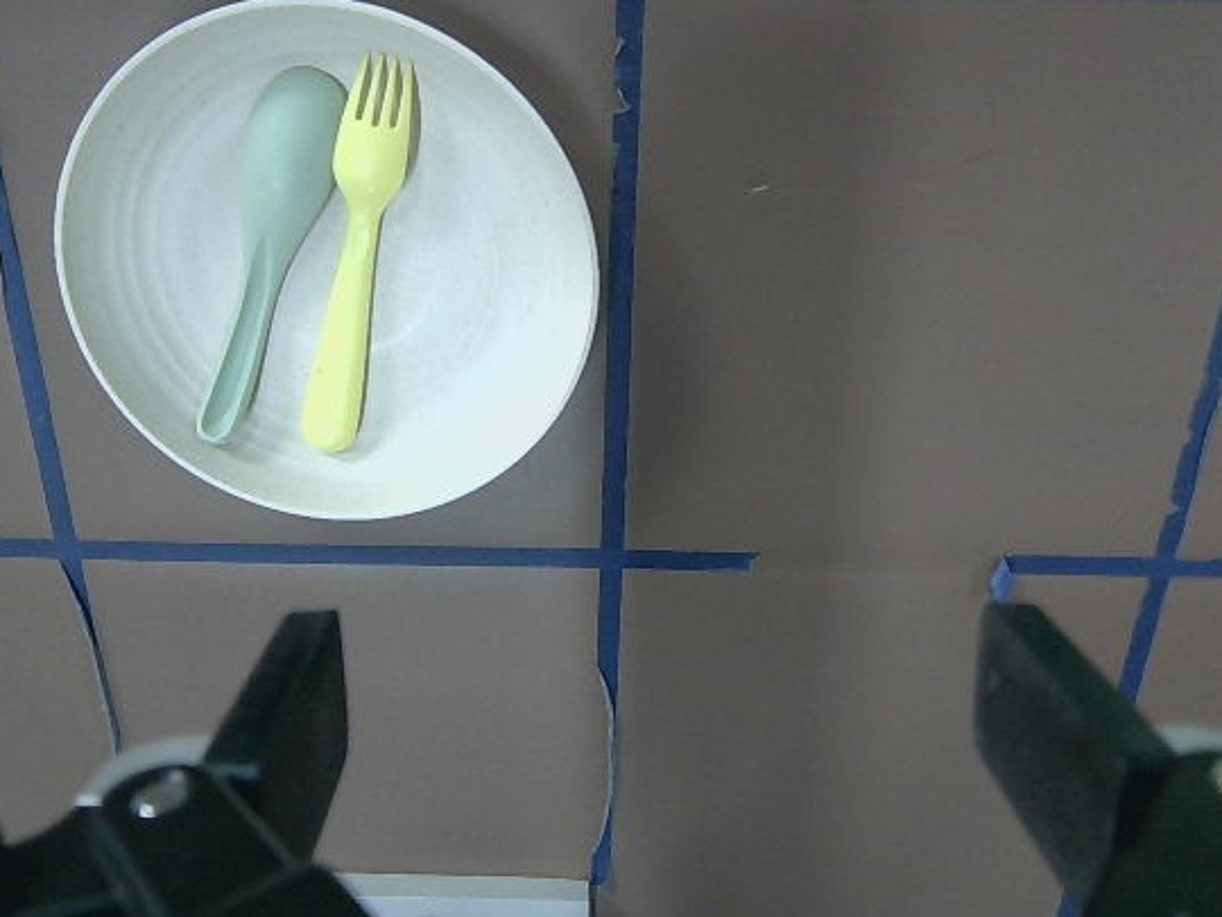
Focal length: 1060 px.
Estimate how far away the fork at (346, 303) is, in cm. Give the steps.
Actual span: about 15.4 cm
Edges: (322, 448), (388, 55)
Apparent span = sqrt((388 - 322)^2 + (448 - 55)^2) = 399 px
Depth = focal length * actual span / apparent span = 1060 * 15.4 / 399 = 40.9 cm
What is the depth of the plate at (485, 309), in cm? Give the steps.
Actual span: about 19.6 cm
Edges: (128, 61), (522, 454)
Apparent span = sqrt((522 - 128)^2 + (454 - 61)^2) = 556 px
Depth = focal length * actual span / apparent span = 1060 * 19.6 / 556 = 37.4 cm
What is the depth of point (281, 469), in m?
0.426
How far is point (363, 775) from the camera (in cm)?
51.0
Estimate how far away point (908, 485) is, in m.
0.443
